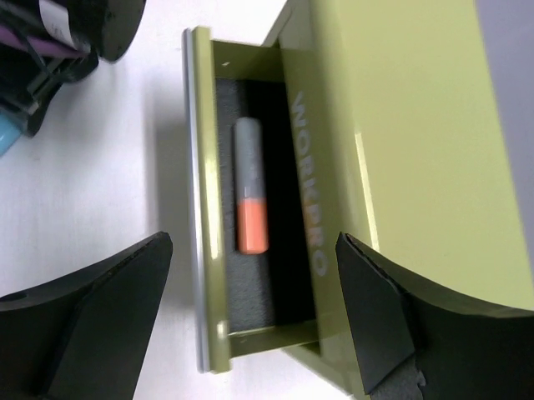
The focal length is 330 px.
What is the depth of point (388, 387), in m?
0.090
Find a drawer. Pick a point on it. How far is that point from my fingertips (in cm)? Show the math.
Where the fingertips would meet: pixel (253, 241), depth ≈ 14.9 cm
Drawer: pixel (254, 306), depth ≈ 27.7 cm
Forward = object depth - fingertip depth = 27.7 - 14.9 = 12.8 cm
Right of the fingertips ≈ -0.4 cm
Down from the fingertips ≈ 7.0 cm
Straight-line distance = sqrt(forward^2 + right^2 + down^2) = sqrt(12.8^2 + (-0.4)^2 + 7.0^2) = 14.6 cm
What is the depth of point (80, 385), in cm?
8.0
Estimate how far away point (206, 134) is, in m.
0.227
